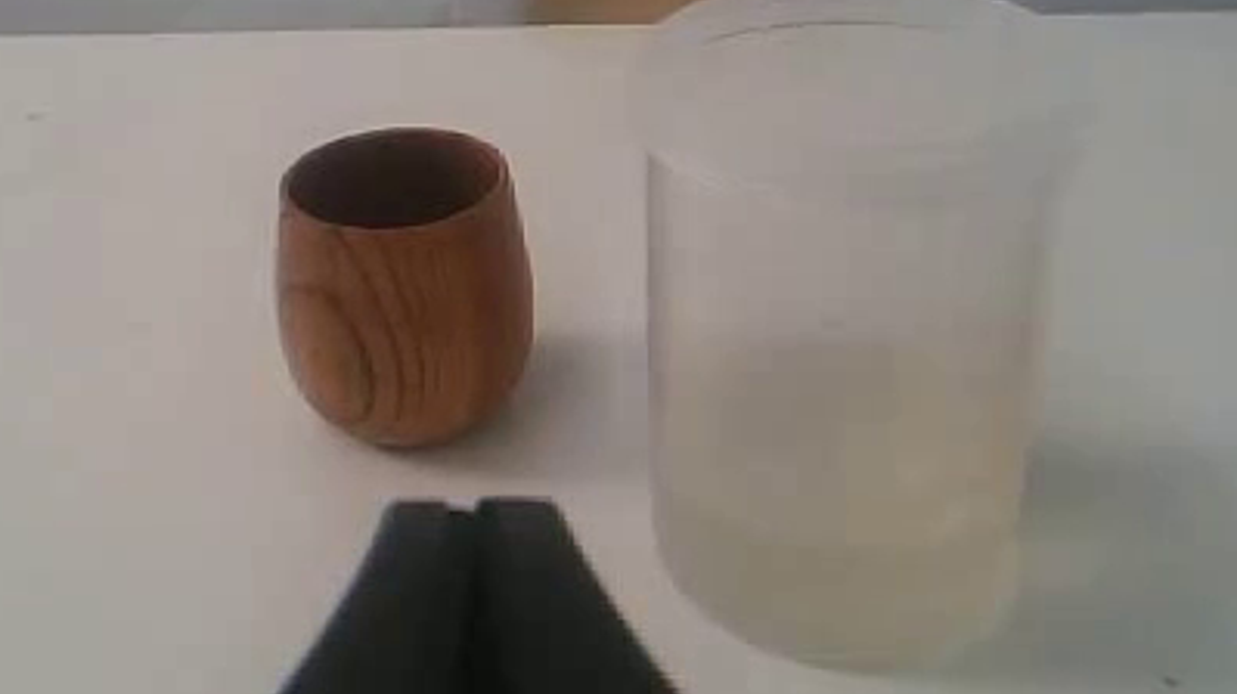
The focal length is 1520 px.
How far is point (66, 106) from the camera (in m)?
0.66
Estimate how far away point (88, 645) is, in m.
0.39
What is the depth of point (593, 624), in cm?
9.6
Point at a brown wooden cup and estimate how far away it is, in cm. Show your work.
Position in the image: (404, 289)
Endpoints: (404, 128), (404, 447)
Size in the image = 447 - 128 = 319 px
Real size: about 9.2 cm
Distance = focal length * real size / size in the image = 1520 * 9.2 / 319 = 43.8 cm
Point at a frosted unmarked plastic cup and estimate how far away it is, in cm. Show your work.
Position in the image: (844, 323)
Endpoints: (649, 298), (1039, 347)
Size in the image = sqrt((1039 - 649)^2 + (347 - 298)^2) = 393 px
Real size: about 8.4 cm
Distance = focal length * real size / size in the image = 1520 * 8.4 / 393 = 32.5 cm
